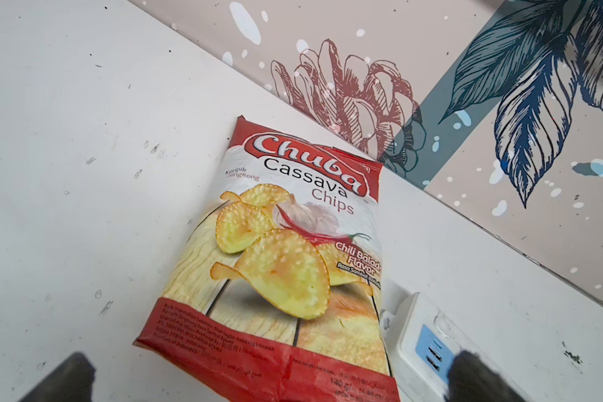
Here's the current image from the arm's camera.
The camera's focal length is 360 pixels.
how far in front of the tool tip is the chips bag near (264,316), along the approach
In cm, please. Use a full sentence.
Measured along the approach axis, the fingertips are short of the chips bag near (264,316) by 12.0 cm.
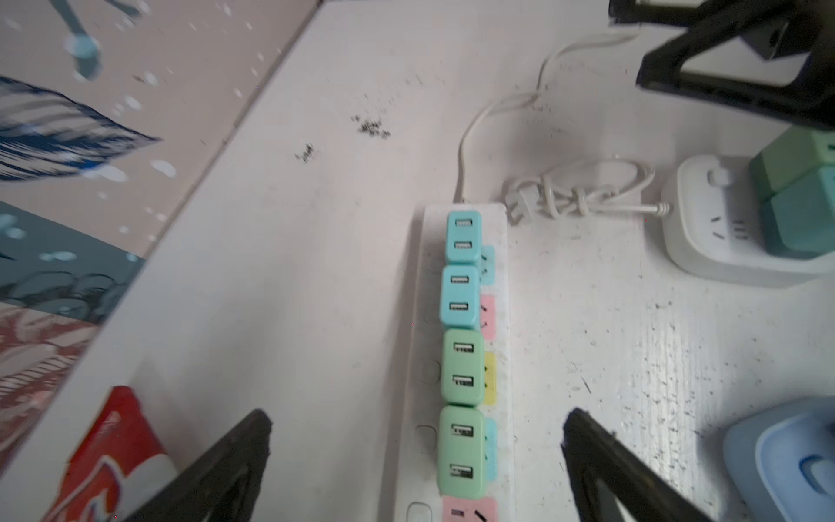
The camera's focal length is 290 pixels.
how far in front of the tool tip is the plug near (462,357), along the approach
In cm, please. Use a full sentence.
Measured along the approach axis, the fingertips are short of the plug near (462,357) by 7.4 cm.
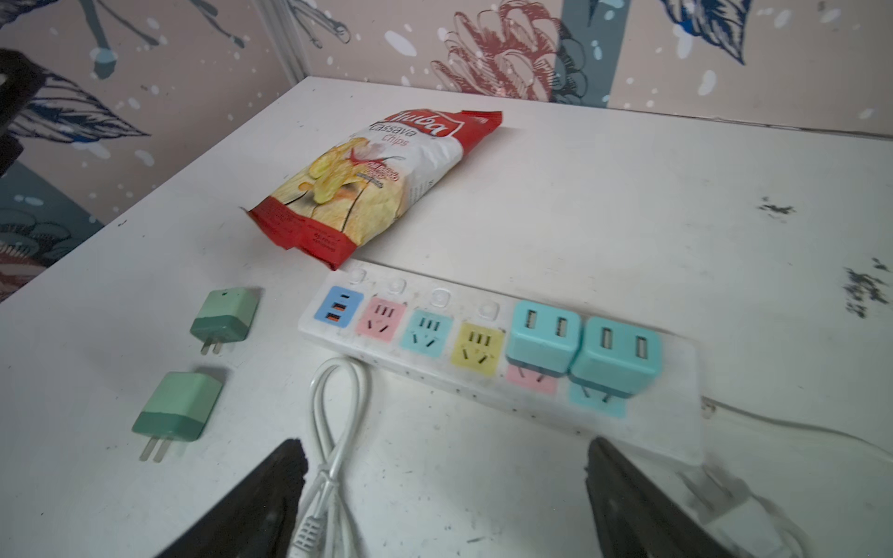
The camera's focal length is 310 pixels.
how far in front of the tool tip is the power strip near (389,316), along the approach
In cm, please. Use a full sentence.
Measured along the approach axis, the fingertips are short of the power strip near (389,316) by 15.7 cm.
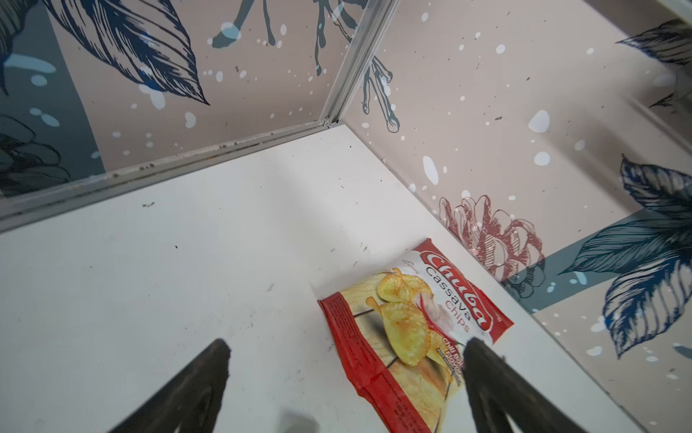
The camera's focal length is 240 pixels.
how far in front of the tool tip is the chips bag near (404,319), along the approach
In cm, please. Use a full sentence.
Measured along the approach axis, the fingertips are short of the chips bag near (404,319) by 15.4 cm.
